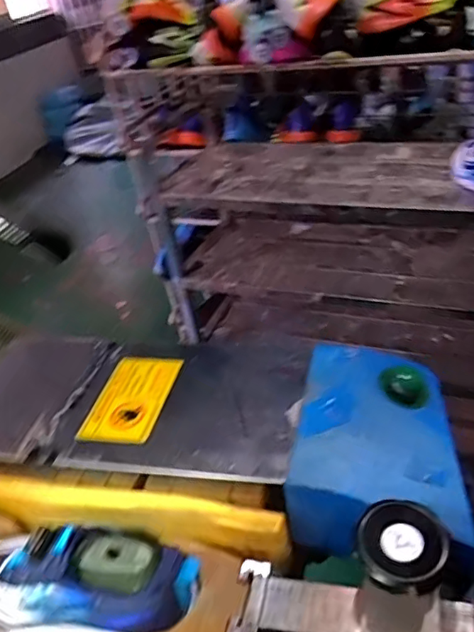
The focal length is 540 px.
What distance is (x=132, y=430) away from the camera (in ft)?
1.966

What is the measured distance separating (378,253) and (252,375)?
0.664 metres

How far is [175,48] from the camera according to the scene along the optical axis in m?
1.284

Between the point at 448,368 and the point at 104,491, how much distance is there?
87.5 centimetres

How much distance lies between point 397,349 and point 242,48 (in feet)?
2.541

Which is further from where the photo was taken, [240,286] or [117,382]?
[240,286]

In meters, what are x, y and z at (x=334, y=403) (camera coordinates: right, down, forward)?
(0.105, 0.094, 0.581)

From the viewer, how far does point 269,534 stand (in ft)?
1.661

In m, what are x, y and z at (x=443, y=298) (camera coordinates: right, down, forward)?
(0.389, -0.032, 0.992)

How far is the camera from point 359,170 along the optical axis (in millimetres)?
1059

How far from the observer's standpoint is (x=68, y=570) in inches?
18.61

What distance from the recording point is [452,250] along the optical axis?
1118mm

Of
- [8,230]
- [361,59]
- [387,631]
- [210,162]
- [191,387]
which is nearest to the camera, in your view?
[8,230]

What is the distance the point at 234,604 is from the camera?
0.479 m

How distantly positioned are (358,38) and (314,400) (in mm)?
808

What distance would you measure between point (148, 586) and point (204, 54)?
3.720 feet

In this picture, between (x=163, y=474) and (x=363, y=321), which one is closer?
(x=163, y=474)

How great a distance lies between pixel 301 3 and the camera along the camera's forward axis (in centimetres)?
105.0

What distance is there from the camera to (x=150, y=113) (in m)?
1.429

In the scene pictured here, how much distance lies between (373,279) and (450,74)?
73.4 cm

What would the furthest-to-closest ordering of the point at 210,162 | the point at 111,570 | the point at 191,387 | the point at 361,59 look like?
1. the point at 210,162
2. the point at 361,59
3. the point at 191,387
4. the point at 111,570

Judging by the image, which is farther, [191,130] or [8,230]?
[191,130]

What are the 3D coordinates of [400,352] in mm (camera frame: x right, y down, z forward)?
(369, 81, 1200)
